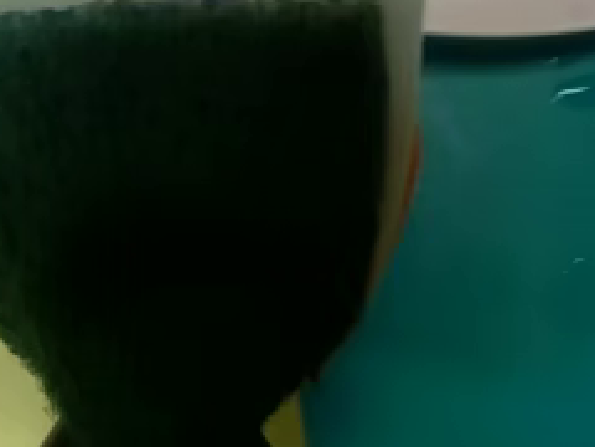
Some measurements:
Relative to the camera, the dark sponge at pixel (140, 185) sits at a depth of 5.7 cm.
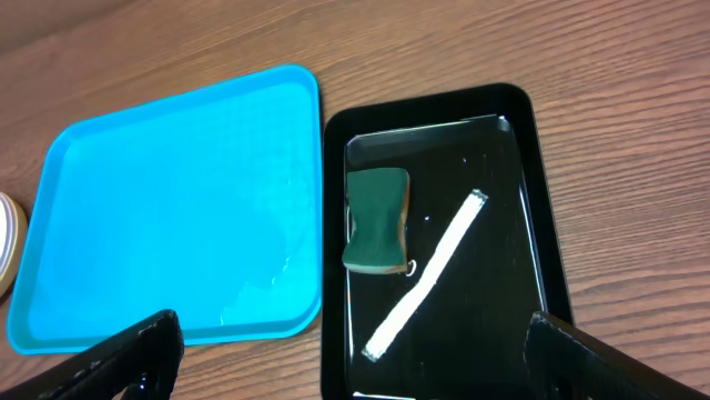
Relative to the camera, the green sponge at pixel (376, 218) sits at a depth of 32.0 cm.
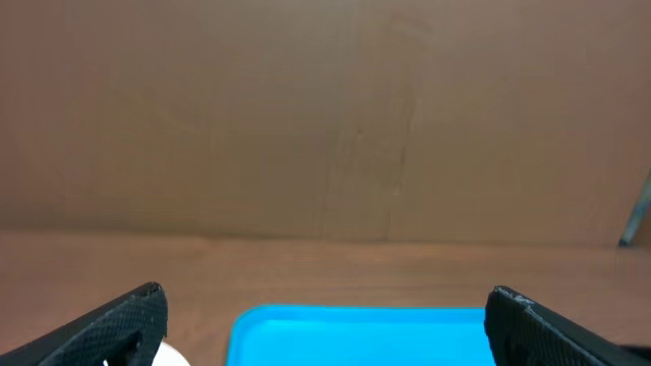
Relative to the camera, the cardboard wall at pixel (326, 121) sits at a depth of 59.7 cm.
